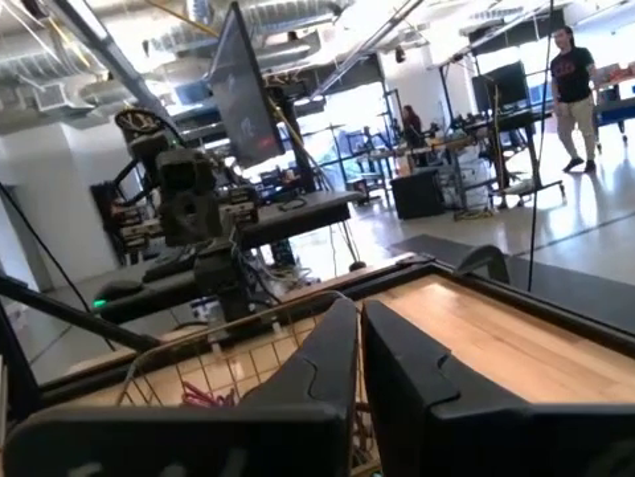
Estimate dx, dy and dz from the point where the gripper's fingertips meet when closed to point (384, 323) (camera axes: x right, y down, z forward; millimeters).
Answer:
(2, -1, -20)

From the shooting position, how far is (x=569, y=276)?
250.3cm

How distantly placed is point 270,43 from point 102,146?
8.118 ft

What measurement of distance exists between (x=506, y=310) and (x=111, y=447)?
602 millimetres

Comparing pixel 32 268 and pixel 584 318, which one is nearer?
pixel 584 318

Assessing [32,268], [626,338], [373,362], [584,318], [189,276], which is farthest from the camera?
[32,268]

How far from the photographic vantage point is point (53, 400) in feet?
2.267

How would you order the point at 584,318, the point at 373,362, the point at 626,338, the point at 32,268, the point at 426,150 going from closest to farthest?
1. the point at 373,362
2. the point at 626,338
3. the point at 584,318
4. the point at 426,150
5. the point at 32,268

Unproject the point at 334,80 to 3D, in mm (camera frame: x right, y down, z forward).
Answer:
(210, -1994, 5420)

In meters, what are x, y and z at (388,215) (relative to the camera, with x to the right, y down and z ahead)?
(0.888, -0.290, 5.385)

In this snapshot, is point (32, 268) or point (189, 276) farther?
point (32, 268)

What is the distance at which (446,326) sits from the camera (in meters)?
0.570

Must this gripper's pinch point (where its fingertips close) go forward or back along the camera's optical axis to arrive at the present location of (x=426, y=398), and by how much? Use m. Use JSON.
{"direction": "back", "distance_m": 0.047}

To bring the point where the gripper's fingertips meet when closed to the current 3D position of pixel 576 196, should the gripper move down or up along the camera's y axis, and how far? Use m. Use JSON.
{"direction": "up", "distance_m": 0.411}

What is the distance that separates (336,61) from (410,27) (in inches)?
39.18

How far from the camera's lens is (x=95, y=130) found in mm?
5385

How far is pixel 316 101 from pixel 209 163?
518.5cm

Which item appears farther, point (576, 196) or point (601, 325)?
point (576, 196)

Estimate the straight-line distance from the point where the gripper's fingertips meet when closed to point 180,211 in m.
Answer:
0.467

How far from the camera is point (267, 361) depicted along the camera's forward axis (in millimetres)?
617

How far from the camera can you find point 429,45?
5427 mm

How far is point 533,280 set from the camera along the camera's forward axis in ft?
8.520

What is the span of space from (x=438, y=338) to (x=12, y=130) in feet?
19.794

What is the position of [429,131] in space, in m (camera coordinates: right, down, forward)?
(1.313, -1.249, 5.031)

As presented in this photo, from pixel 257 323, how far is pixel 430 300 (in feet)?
0.941

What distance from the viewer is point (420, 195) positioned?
4.868 metres

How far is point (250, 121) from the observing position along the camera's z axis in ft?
3.795
